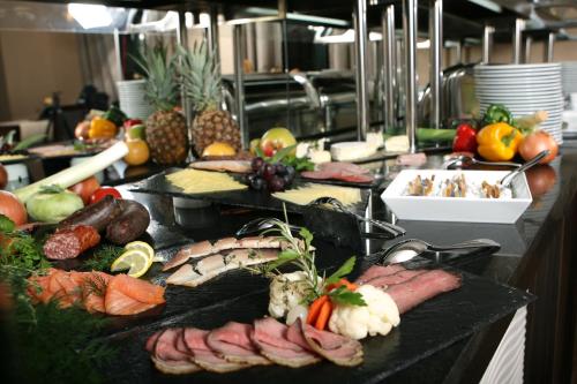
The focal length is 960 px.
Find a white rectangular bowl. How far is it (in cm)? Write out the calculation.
Location: (457, 203)
Opposite edges: (381, 197), (531, 201)
Apparent size = √((531 − 381)² + (201 − 197)²) = 150 px
True size ≈ 25.3 cm
Depth = focal length × true size / apparent size = 960 × 25.3 / 150 = 161.9 cm
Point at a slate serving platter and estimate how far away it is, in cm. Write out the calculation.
Location: (231, 196)
Opposite edges: (129, 187), (365, 205)
Apparent size = √((365 − 129)² + (205 − 187)²) = 237 px
True size ≈ 44.1 cm
Depth = focal length × true size / apparent size = 960 × 44.1 / 237 = 178.6 cm
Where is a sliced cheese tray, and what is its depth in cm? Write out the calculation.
Location: (247, 194)
Opposite edges: (132, 185), (367, 201)
Apparent size = √((367 − 132)² + (201 − 185)²) = 236 px
True size ≈ 44.5 cm
Depth = focal length × true size / apparent size = 960 × 44.5 / 236 = 181.0 cm
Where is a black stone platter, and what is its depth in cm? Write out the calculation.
Location: (376, 349)
Opposite edges: (110, 339), (532, 298)
Apparent size = √((532 − 110)² + (339 − 298)²) = 424 px
True size ≈ 54.7 cm
Depth = focal length × true size / apparent size = 960 × 54.7 / 424 = 123.8 cm
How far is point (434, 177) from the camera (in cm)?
179.7
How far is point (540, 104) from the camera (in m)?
2.376
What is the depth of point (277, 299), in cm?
123.6
